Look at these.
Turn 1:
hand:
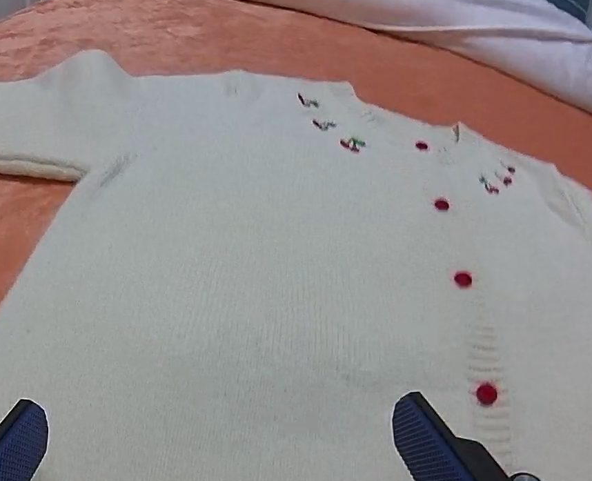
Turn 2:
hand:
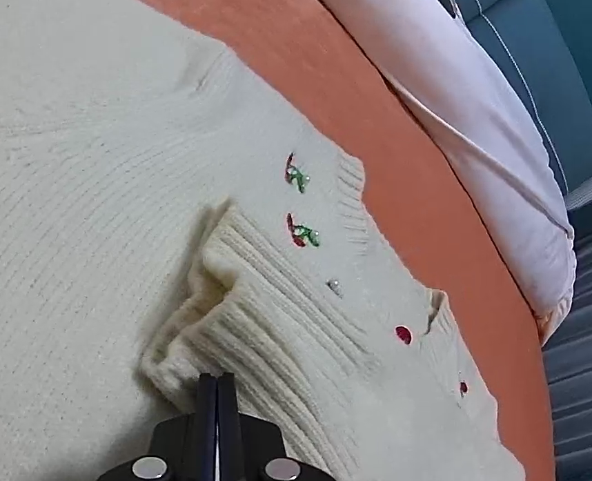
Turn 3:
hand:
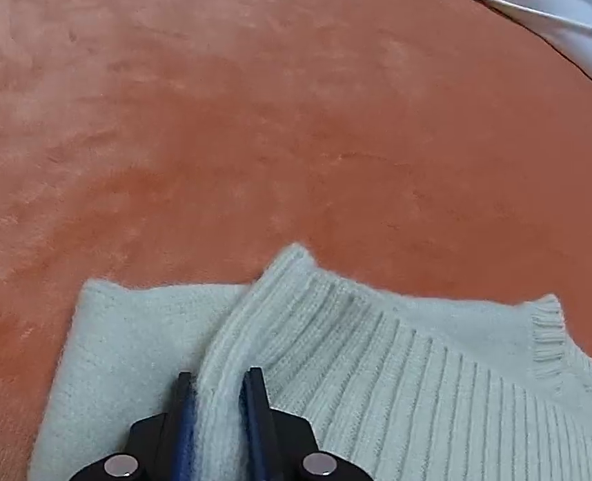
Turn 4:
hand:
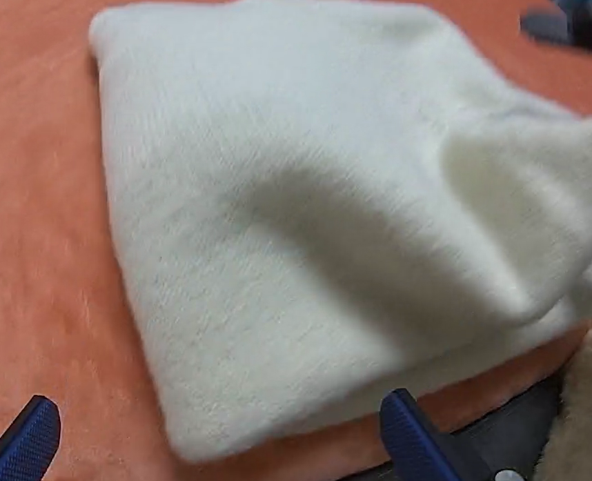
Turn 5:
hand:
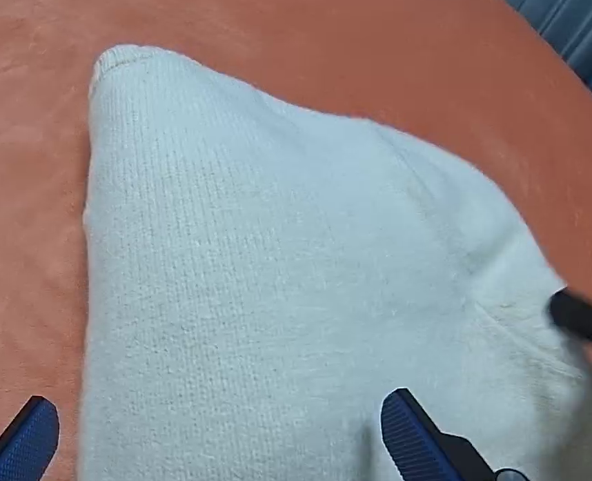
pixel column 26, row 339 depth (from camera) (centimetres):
16.2
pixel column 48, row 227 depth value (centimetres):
19.7
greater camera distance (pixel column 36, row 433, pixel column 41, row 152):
pixel column 41, row 152
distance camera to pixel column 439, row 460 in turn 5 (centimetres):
8.3
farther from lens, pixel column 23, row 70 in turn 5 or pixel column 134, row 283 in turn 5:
pixel column 23, row 70 in turn 5
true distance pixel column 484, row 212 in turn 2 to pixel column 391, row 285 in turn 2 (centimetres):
72.7
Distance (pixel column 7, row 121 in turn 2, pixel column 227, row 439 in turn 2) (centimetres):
10.8
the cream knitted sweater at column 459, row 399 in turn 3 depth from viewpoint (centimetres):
14.3
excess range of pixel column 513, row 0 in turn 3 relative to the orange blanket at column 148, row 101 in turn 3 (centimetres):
45.6
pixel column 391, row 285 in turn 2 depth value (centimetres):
26.6
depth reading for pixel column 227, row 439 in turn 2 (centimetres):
8.4
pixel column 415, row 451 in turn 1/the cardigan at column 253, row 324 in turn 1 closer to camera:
pixel column 415, row 451 in turn 1
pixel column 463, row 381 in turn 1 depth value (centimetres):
20.2
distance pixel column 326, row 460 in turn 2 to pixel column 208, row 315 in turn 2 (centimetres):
6.9
